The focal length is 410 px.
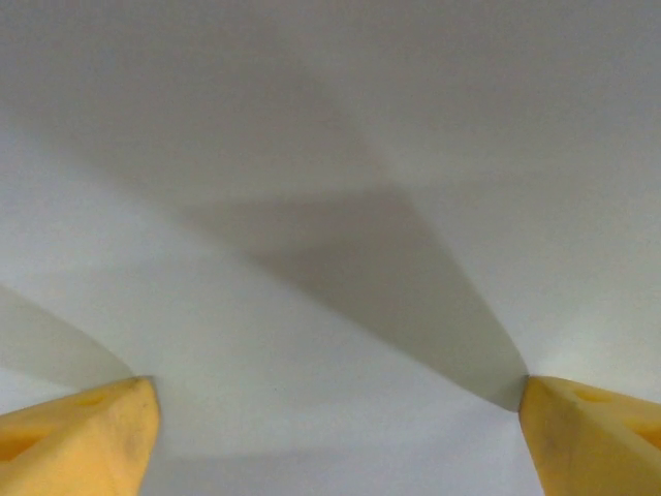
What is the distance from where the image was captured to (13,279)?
0.09 metres

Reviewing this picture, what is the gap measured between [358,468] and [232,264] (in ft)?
0.21

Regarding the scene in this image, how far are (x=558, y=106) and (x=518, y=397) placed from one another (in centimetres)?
6.4

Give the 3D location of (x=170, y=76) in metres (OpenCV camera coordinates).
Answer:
(-0.028, -0.030, 0.071)

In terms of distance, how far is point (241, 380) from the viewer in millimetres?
95

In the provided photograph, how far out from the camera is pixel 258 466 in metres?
0.10

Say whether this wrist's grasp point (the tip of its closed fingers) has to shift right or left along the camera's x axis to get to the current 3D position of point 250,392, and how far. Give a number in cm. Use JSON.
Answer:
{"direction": "left", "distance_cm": 2.1}

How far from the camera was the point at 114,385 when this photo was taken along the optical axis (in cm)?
8.7

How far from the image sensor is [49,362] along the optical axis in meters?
0.09

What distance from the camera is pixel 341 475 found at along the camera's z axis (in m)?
0.10

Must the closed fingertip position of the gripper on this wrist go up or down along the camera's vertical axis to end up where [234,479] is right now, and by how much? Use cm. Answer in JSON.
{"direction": "down", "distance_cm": 2.7}

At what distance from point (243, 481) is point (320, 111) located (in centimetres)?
9.5

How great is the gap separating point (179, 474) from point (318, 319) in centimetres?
6.1

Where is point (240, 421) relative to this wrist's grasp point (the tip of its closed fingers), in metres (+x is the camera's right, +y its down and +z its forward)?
(-0.024, 0.008, 0.006)

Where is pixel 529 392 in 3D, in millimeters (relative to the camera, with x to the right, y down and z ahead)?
(44, 32, 90)

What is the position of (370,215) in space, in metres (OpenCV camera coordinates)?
(0.008, -0.006, 0.079)

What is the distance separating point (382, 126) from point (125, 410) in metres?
0.08

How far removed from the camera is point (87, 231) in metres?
0.08

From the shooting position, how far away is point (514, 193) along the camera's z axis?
0.253 feet

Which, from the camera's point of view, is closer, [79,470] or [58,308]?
[79,470]

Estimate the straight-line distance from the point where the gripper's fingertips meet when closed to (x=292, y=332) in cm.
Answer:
2.0

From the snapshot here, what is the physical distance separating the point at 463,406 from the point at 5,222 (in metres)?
0.11

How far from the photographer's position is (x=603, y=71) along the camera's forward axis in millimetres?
69

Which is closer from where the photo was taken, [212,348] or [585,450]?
[585,450]

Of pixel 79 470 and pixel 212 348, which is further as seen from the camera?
pixel 212 348
